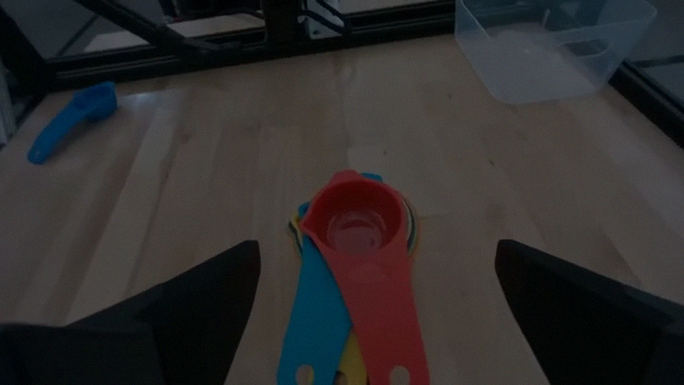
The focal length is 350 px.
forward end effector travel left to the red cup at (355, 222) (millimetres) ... 111
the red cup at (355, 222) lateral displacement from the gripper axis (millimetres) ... left by 3
